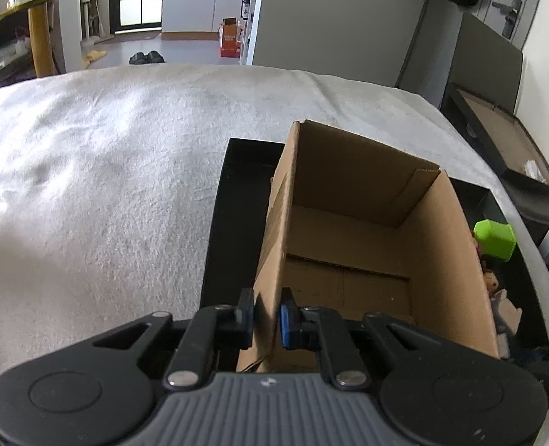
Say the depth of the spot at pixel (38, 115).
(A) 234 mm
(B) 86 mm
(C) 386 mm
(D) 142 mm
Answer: C
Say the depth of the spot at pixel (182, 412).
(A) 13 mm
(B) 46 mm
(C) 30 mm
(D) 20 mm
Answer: B
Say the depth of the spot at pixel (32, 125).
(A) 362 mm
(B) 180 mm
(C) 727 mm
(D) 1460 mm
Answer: A
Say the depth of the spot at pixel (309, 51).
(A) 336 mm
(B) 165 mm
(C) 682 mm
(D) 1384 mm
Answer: D
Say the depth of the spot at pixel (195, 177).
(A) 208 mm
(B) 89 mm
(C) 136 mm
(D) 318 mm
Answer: D
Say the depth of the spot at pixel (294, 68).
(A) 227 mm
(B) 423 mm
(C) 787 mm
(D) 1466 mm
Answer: D
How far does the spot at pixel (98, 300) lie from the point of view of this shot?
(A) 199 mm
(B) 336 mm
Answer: A
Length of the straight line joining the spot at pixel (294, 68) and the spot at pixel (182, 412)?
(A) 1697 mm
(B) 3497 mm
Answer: A
